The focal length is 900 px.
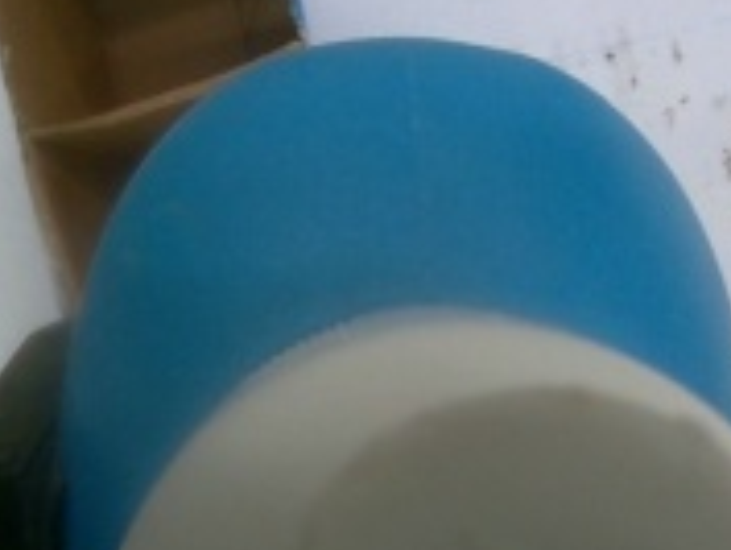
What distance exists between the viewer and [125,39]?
1.458ft

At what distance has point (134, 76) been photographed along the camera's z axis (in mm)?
445

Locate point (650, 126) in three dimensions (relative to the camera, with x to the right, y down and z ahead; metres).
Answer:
(0.137, -0.072, 0.455)

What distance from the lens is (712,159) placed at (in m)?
0.456

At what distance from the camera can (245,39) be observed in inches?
17.50

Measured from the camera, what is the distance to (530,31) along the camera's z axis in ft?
1.488

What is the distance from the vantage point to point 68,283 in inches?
11.63

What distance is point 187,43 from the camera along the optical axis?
0.445m

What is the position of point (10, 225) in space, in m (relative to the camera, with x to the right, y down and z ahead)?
(-0.187, -0.026, 0.456)

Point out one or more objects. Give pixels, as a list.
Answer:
- blue bottle (394, 270)

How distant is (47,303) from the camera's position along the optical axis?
1.499ft
